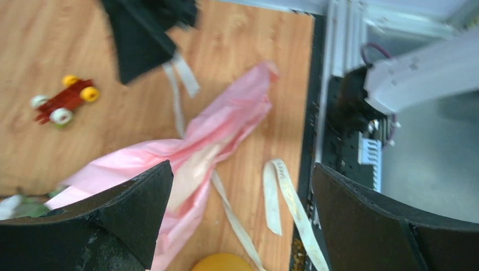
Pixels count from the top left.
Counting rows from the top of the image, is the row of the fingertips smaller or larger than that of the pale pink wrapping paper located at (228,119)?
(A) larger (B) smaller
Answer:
(A) larger
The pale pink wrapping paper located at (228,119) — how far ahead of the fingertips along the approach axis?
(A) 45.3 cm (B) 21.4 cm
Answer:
(B) 21.4 cm
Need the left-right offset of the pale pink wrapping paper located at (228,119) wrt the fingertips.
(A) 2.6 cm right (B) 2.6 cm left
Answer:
(B) 2.6 cm left
